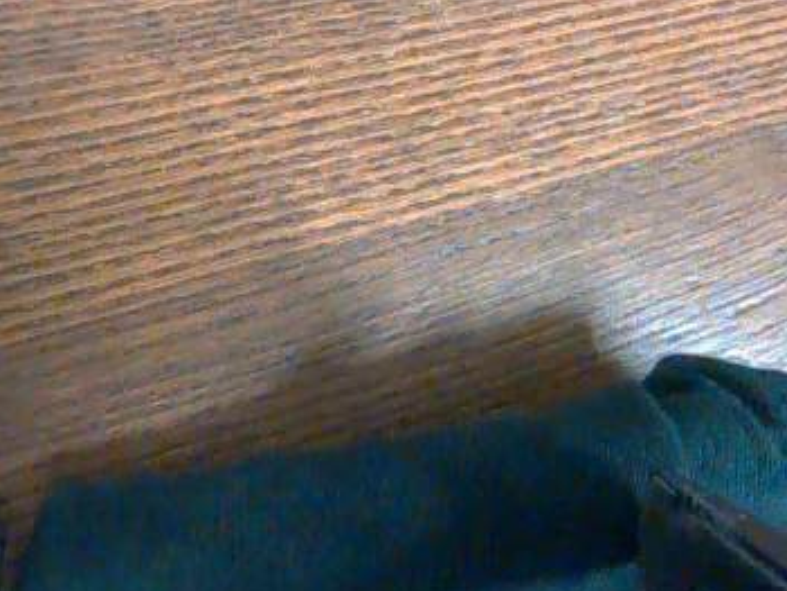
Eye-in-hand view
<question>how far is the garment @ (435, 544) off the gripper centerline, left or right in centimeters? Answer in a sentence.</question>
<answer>The arm's lateral step to align the jaws with the garment is 1.6 cm to the right.</answer>
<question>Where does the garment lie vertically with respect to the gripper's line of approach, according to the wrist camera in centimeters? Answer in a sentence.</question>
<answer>In the end effector frame, the vertical misalignment between the approach axis and the garment is 0.9 cm down.</answer>
